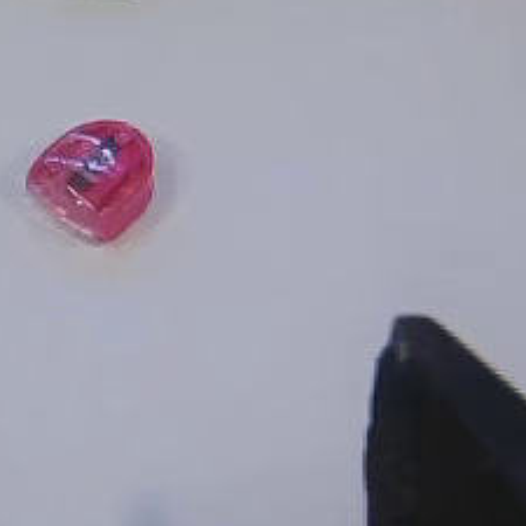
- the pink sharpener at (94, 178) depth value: 38.1 centimeters
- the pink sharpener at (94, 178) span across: 3.9 centimeters
